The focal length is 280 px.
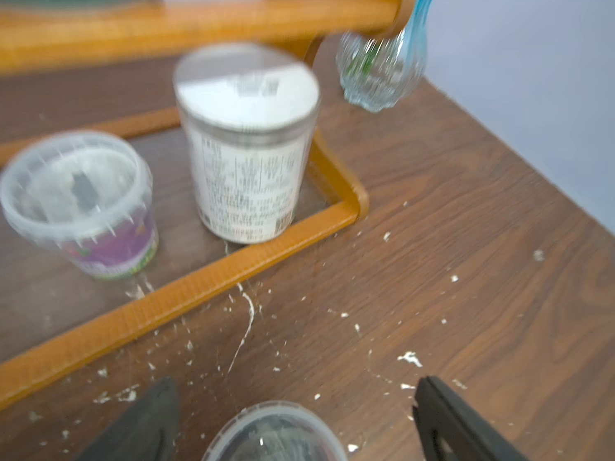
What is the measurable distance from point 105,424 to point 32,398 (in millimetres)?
45

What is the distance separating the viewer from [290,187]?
188 mm

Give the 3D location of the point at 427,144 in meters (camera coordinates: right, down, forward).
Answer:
(0.156, -0.105, 0.375)

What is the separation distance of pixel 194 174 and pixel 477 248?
0.918 feet

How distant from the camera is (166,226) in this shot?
0.226 metres

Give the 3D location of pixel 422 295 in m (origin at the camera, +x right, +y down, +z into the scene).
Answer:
(0.100, 0.054, 0.251)

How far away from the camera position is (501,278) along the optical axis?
0.925 feet

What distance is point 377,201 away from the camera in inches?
11.87

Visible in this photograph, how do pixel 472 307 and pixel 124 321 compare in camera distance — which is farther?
pixel 472 307

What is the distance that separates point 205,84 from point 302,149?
63 mm

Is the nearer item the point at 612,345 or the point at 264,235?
the point at 264,235

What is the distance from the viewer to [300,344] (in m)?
0.206

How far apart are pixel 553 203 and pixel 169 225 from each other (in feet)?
1.459

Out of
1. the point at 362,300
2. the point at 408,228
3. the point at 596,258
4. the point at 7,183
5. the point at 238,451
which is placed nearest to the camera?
the point at 238,451

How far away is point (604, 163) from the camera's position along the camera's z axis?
391mm

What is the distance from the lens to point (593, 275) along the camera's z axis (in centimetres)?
31.2

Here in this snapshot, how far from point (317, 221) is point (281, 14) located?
143 millimetres

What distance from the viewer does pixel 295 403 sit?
0.184 meters

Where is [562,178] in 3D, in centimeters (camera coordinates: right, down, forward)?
(37.3, -7.1, 42.9)

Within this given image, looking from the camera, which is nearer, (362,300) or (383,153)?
(362,300)

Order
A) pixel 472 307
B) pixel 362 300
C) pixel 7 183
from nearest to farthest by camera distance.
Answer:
pixel 7 183 < pixel 362 300 < pixel 472 307

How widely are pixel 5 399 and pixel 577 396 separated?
0.389 meters

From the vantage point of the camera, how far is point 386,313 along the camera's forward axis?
235 mm
